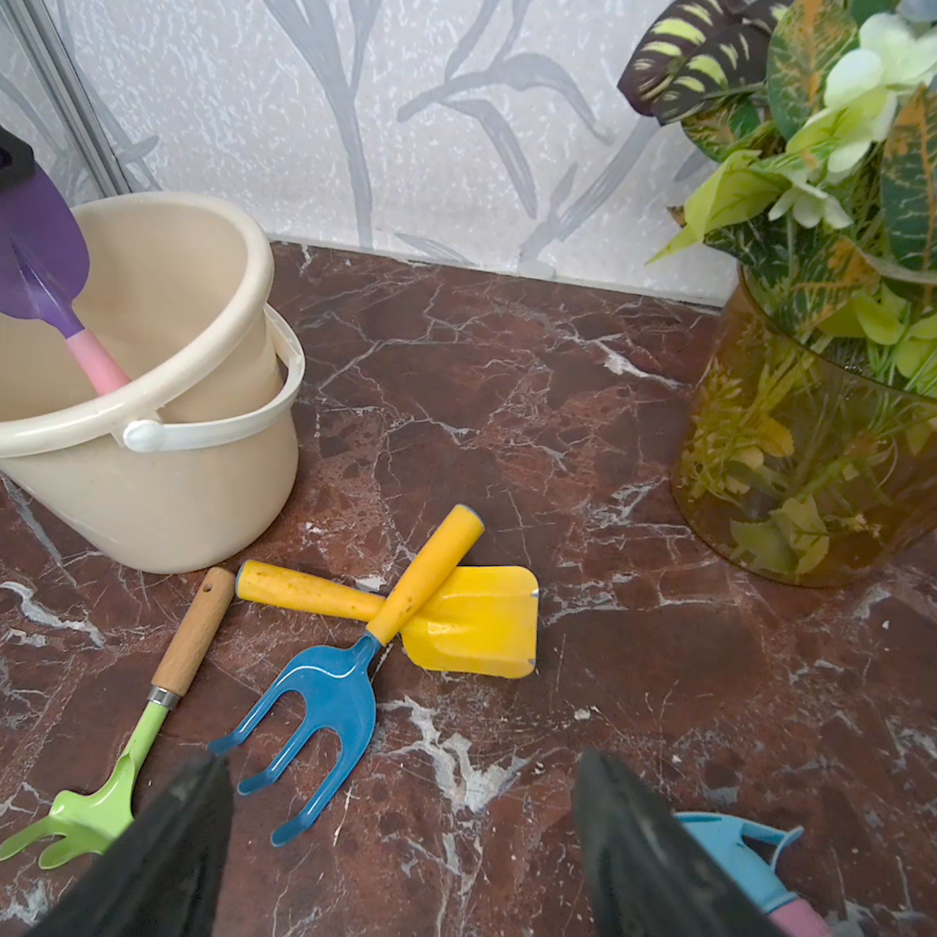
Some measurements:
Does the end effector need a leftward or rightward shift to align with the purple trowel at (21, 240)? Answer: left
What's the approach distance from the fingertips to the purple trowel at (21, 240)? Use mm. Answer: 259 millimetres
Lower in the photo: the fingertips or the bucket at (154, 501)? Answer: the fingertips
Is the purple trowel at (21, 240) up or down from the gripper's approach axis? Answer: up
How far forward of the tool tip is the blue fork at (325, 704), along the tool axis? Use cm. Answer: 16.8 centimetres
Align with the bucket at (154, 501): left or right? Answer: left
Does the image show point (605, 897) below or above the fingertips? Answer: below
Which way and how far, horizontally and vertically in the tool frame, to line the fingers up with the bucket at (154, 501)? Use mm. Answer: 149 millimetres left, 67 millimetres down
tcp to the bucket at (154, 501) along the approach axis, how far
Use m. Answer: 0.211 metres
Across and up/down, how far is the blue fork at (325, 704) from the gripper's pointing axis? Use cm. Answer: 4.8 centimetres left, 17.6 centimetres down
